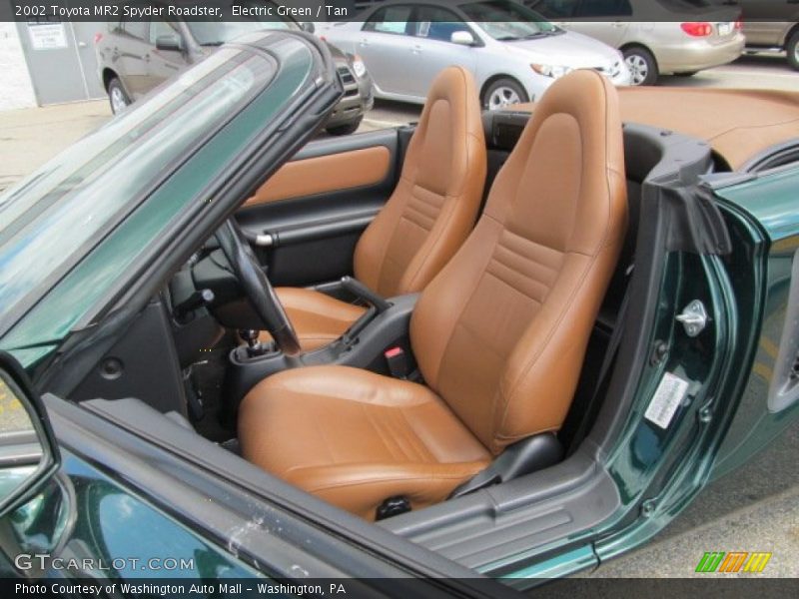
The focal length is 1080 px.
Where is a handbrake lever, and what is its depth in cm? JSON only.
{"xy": [366, 294], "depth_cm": 257.9}
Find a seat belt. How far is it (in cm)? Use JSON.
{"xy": [605, 364], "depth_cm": 205.0}
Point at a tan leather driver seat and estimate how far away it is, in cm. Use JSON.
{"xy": [469, 328], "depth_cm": 222.0}
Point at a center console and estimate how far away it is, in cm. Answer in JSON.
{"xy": [339, 351], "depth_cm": 248.6}
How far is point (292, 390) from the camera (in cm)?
225.8
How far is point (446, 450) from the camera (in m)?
2.161
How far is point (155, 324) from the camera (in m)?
1.775
